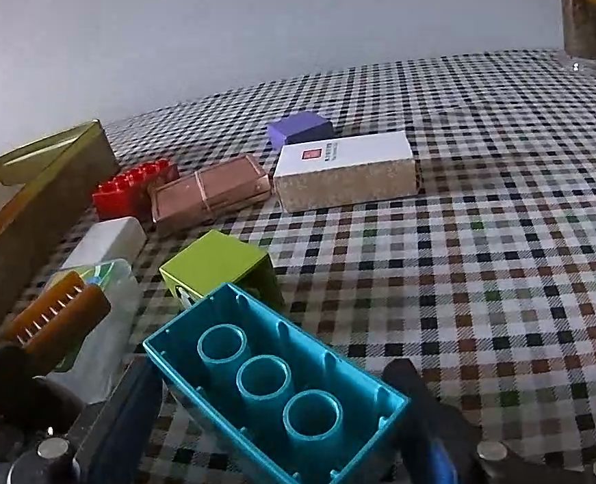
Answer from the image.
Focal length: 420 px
Where along the depth axis is the spot at pixel x=152, y=442, counting from the camera?
Options: 8 cm | 23 cm | 13 cm
13 cm

If you measured straight from the spot at pixel x=86, y=272 to the spot at pixel x=350, y=413 with a ruler, what would you get?
Options: 28 cm | 15 cm | 99 cm | 53 cm
15 cm

What's the camera depth reading for the teal brick @ x=300, y=421?
Options: 9 cm | 16 cm
9 cm

So how far away from us is the spot at pixel x=128, y=321 in this picture?
Options: 18 cm | 9 cm
18 cm

Which one is closer to the lens, the spot at pixel x=86, y=272 or the spot at pixel x=45, y=307, in this image?
Options: the spot at pixel x=86, y=272 | the spot at pixel x=45, y=307
the spot at pixel x=45, y=307

What's nearer the camera in this picture, the spot at pixel x=350, y=413 or the spot at pixel x=281, y=302?
Options: the spot at pixel x=350, y=413 | the spot at pixel x=281, y=302
the spot at pixel x=350, y=413

How far are the spot at pixel x=45, y=307 and the teal brick @ x=300, y=421 from each other?
Options: 5 cm | 56 cm | 26 cm | 12 cm
12 cm

Distance of the spot at pixel x=423, y=385 from the lens?
Options: 20 cm | 10 cm | 91 cm | 43 cm
10 cm

